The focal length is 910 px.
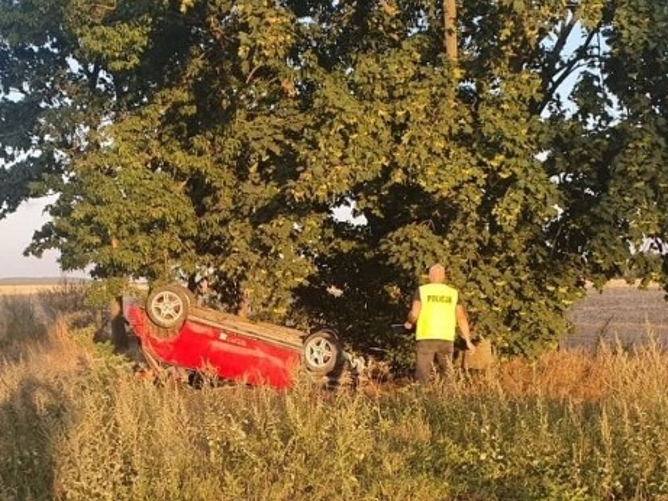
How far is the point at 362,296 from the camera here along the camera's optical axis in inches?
593

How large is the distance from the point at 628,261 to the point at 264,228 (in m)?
4.85

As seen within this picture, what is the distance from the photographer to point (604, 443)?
7.20m

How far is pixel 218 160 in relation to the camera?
13.8 meters

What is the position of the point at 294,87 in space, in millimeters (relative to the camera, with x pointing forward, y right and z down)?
(13172, -566, -2364)

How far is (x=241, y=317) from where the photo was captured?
1341cm

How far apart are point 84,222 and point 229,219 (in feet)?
7.27

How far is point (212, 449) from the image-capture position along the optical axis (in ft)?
24.4

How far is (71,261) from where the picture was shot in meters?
14.0

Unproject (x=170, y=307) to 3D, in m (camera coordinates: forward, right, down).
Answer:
(12.99, -2.32, 0.81)

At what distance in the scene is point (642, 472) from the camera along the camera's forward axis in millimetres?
6549

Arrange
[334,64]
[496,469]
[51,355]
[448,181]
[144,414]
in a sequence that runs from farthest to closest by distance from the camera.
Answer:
[51,355], [334,64], [448,181], [144,414], [496,469]

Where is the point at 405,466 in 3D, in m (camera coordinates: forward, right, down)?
(7.38, 0.57, 1.74)

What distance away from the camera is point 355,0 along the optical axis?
511 inches

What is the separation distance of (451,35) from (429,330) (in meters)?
4.06

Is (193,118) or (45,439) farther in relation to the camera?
(193,118)

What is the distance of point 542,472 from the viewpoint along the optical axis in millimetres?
6856

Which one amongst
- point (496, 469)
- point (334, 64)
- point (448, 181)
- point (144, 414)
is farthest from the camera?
point (334, 64)

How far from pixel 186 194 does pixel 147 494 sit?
8068 mm

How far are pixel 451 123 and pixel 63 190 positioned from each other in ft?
21.7

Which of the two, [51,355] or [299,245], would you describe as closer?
[299,245]

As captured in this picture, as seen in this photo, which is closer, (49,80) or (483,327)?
(483,327)

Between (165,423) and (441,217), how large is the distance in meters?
5.80
